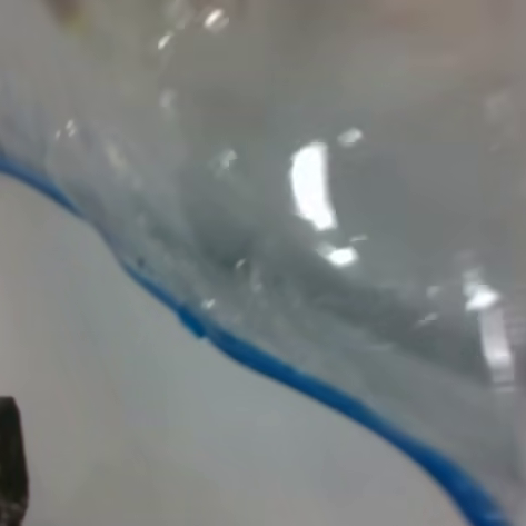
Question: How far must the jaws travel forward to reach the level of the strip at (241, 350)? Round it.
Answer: 10 cm.

